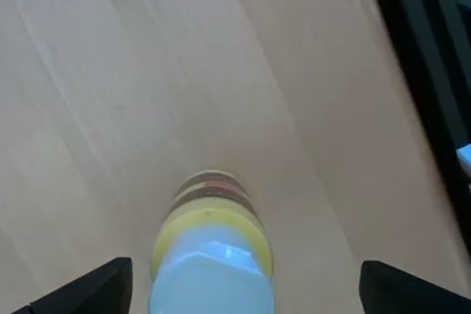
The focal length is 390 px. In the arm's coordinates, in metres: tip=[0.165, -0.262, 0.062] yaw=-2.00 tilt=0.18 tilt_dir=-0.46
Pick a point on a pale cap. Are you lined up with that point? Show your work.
Pale cap: pixel (211, 283)
Where the gripper would land: (245, 275)
Offset right in the picture ≈ -0.010 m
Offset up in the picture ≈ 0.009 m, ignoring height (the point only appears below the landing spot because of the viewpoint)
Picture right, in the arm's axes = (cos(yaw), sin(yaw)) = (cos(-2.00), sin(-2.00)) = (-0.416, -0.909)
Picture up, in the arm's axes = (-sin(yaw), cos(yaw)) = (0.909, -0.416)
Move = offset right × picture right + offset up × picture up = -0.010 × (-0.416, -0.909) + 0.009 × (0.909, -0.416) = (0.012, 0.005) m
New position = tip + move = (0.165, -0.262) + (0.012, 0.005) = (0.177, -0.257) m
Length of the move = √(0.012² + 0.005²) = 0.013 m
Lined up (within 0.02 m)? 0.013 < 0.02, so yes
